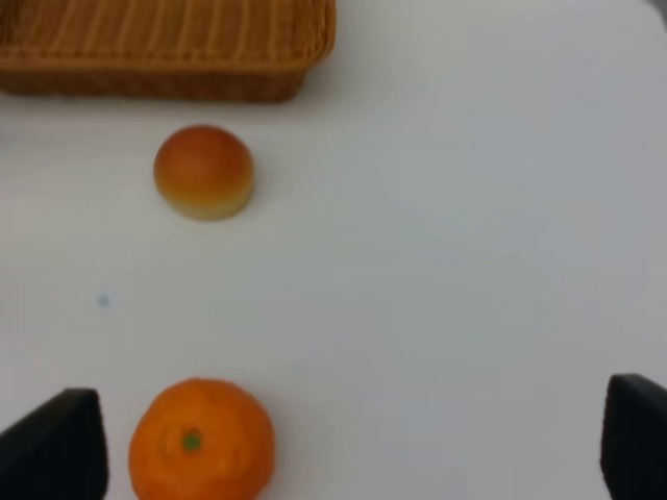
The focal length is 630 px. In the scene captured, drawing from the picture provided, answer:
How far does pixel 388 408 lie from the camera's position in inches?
14.35

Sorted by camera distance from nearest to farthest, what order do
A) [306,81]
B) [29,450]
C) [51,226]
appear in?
[29,450], [51,226], [306,81]

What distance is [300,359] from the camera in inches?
14.92

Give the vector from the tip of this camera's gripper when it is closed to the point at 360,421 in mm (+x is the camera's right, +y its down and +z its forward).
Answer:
(11, 65, 241)

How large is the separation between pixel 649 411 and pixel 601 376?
0.993 feet

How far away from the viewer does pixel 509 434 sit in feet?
1.178

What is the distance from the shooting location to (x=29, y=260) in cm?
41.1

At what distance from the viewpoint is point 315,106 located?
1.635 feet

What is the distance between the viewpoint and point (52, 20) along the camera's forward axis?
0.534 m

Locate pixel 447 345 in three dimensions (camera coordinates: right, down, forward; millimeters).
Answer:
(71, 56, 387)

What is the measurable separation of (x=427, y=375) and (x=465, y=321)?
45 mm

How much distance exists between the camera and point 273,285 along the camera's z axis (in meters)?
0.406

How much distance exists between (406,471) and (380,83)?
1.012 ft

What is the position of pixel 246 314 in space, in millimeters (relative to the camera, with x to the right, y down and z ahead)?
(-54, 38, 395)

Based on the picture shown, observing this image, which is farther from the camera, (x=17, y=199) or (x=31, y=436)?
(x=17, y=199)

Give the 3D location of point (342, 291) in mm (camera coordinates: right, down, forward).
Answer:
(6, 24, 406)

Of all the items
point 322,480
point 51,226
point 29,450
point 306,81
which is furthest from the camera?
point 306,81

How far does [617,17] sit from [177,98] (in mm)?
398

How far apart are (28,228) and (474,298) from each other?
0.981 feet

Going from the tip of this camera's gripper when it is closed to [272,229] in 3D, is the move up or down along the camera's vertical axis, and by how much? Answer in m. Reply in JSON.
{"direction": "up", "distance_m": 0.048}

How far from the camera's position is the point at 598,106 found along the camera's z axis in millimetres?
508

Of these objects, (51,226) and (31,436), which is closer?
(31,436)

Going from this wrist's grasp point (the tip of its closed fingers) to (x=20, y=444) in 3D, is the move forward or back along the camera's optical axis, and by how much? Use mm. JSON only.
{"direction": "back", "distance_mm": 25}

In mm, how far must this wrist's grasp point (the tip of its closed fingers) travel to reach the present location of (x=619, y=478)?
48

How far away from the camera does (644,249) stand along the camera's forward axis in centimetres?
43.2

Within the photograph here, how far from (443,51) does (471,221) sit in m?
0.180
